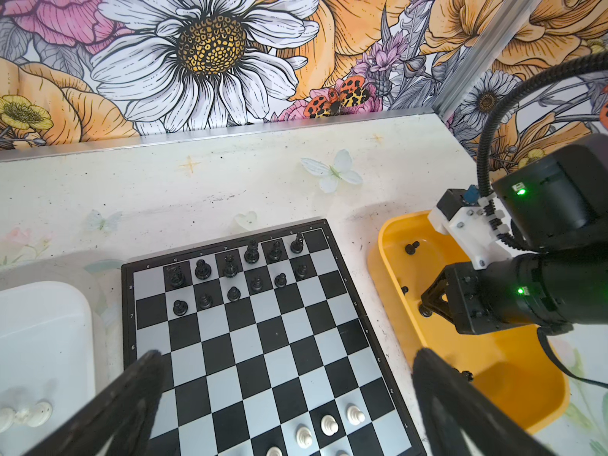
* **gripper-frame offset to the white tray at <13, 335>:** 29 cm to the left / 14 cm down / 13 cm forward
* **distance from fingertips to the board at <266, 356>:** 22 cm
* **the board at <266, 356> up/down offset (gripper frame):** 17 cm down
